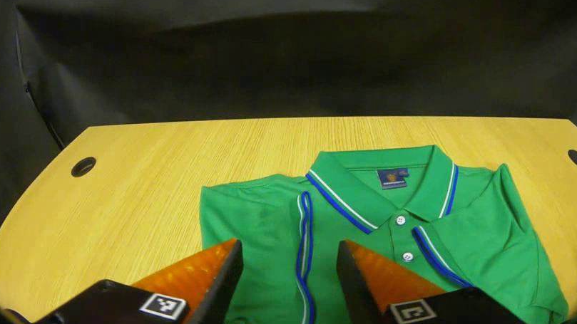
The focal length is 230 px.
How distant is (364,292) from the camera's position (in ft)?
0.283

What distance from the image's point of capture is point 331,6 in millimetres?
213

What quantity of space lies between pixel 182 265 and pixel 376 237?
14.7 cm

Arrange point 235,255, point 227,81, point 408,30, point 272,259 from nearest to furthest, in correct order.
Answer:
point 235,255 < point 272,259 < point 408,30 < point 227,81

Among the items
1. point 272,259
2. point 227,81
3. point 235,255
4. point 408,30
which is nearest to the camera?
point 235,255

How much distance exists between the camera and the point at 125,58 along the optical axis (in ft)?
0.915

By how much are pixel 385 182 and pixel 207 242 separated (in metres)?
0.180

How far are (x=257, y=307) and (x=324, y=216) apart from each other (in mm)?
105

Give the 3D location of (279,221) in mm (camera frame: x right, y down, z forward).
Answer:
(-7, 60, 196)

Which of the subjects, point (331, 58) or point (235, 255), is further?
point (331, 58)

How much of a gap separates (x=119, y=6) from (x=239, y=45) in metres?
0.236

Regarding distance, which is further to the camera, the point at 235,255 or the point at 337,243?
the point at 337,243

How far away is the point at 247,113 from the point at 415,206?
0.284m

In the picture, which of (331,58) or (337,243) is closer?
(337,243)

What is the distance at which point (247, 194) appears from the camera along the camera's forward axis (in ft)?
0.734

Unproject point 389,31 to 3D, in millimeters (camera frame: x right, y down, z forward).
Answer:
(131, -186, 227)

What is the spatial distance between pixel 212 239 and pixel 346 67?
0.282 meters

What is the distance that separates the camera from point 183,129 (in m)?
0.347

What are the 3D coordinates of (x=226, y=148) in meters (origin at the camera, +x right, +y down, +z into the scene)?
(-0.083, -0.020, 0.297)

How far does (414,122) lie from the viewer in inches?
11.64

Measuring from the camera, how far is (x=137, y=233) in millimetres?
187

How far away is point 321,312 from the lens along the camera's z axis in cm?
12.8

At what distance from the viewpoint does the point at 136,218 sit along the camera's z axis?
20.4cm
